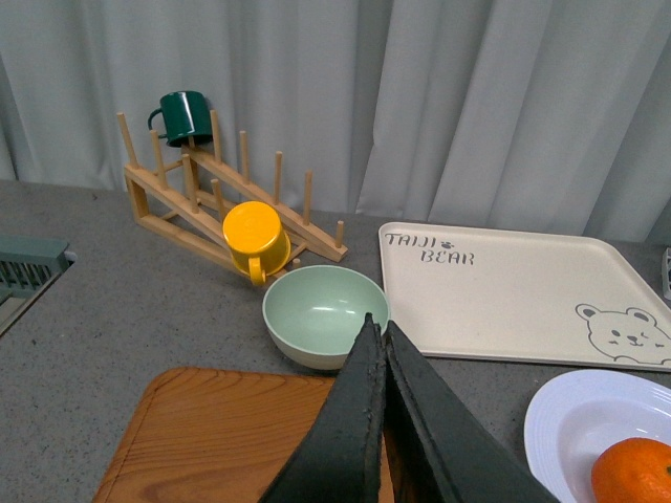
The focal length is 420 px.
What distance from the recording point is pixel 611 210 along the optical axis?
0.711 m

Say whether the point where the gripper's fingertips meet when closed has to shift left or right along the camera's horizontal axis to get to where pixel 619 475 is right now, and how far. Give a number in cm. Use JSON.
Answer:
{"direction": "right", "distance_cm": 20.9}

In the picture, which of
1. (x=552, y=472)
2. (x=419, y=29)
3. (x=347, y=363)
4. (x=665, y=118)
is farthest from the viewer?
(x=665, y=118)

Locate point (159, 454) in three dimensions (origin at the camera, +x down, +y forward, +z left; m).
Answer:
(0.167, 0.352, 0.148)

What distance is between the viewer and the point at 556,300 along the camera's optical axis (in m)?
0.575

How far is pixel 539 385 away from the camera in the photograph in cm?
45.6

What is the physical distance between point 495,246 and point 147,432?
558 millimetres

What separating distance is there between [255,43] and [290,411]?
497 millimetres

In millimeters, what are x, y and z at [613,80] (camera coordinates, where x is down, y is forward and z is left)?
(-244, 570, -383)

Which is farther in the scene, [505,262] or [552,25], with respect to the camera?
[505,262]

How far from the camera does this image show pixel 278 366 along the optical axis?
0.451m

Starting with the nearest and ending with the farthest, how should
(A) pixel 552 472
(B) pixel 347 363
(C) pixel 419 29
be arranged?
1. (B) pixel 347 363
2. (A) pixel 552 472
3. (C) pixel 419 29

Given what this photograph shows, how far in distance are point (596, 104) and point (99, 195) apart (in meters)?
0.804

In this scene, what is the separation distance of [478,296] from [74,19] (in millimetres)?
698

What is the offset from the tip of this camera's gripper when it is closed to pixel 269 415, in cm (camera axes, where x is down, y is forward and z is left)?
(12.9, 28.8, 7.1)

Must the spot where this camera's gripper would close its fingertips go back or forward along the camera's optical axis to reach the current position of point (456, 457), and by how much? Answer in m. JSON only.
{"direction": "back", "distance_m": 0.041}

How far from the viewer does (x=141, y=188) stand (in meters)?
0.617

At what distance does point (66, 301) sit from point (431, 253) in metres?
0.502

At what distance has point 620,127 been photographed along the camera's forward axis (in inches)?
24.29

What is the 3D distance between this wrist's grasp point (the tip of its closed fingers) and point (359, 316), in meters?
0.393

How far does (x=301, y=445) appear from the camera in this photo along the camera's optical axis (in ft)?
0.207

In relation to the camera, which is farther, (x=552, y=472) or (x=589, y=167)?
(x=589, y=167)

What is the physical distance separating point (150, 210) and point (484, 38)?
552 millimetres

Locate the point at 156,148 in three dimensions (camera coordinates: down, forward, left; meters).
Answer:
(-0.144, 0.549, 0.235)

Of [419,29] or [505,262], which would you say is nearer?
[419,29]

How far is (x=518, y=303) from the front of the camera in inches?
22.23

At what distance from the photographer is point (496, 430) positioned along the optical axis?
1.338 ft
